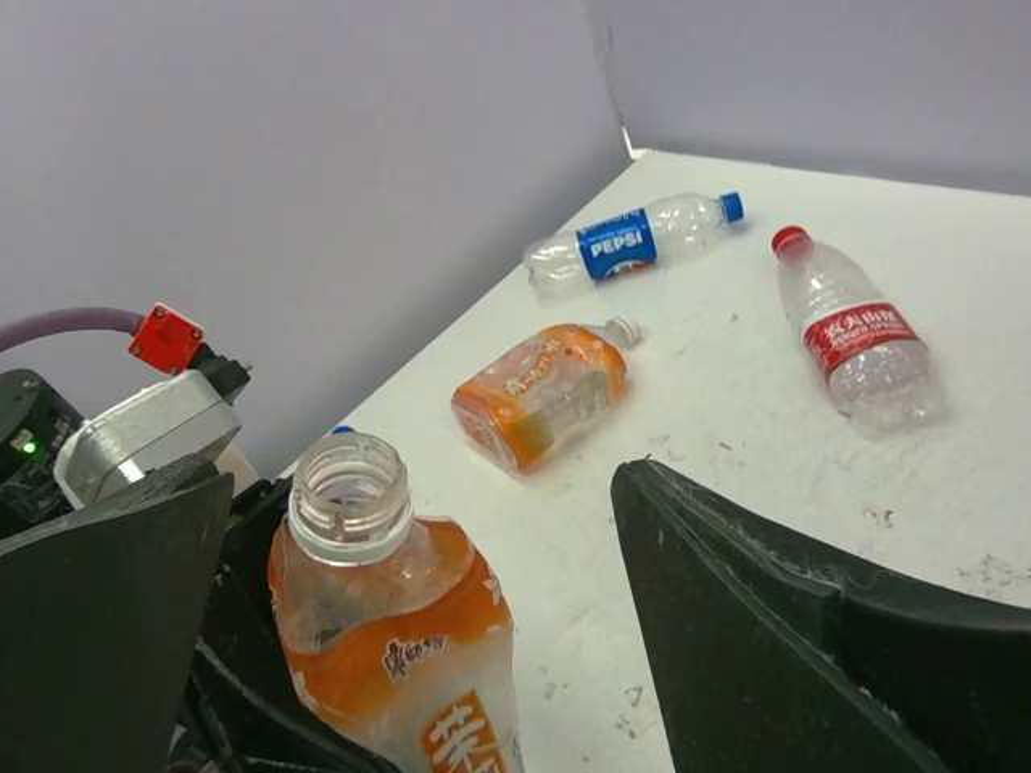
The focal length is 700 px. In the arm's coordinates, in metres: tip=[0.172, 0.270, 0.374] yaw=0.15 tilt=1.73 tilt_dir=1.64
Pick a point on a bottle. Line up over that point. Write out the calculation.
Bottle: at (392, 614)
Going straight down, the gripper lands: below the image
Error right in the image ~ -0.033 m
Error up in the image ~ 0.002 m
Image right, in the arm's axes = (cos(yaw), sin(yaw)) = (cos(0.15), sin(0.15)) = (0.989, 0.149)
Image up, in the arm's axes = (-sin(yaw), cos(yaw)) = (-0.149, 0.989)
Move = error right * image right + error up * image up = -0.033 * (0.989, 0.149) + 0.002 * (-0.149, 0.989) = (-0.033, -0.003) m
Target = tip + move = (0.172, 0.270) + (-0.033, -0.003) = (0.139, 0.267) m
Distance to move = sqrt((-0.033)**2 + (-0.003)**2) = 0.033 m
Lined up before the move (within 0.02 m)? 0.033 >= 0.02, so no
